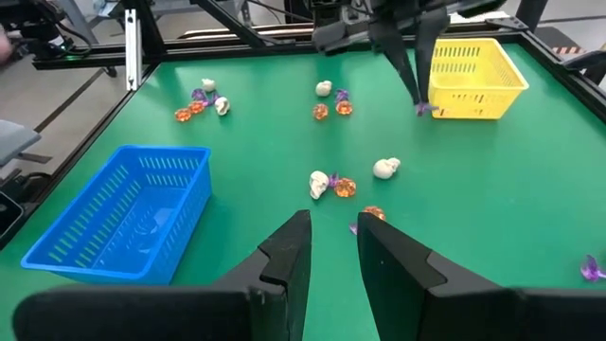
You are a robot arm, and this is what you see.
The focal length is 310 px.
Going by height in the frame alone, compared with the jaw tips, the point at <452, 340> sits lower.
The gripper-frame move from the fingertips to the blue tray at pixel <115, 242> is 0.21 metres left, 0.12 metres down and 0.18 metres forward.
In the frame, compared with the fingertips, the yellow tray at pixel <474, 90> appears higher.
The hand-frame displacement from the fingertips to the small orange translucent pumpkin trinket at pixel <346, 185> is 0.03 metres right, 0.08 metres down and 0.23 metres forward.
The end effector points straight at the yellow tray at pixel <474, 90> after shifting 0.21 metres right and 0.02 metres up.
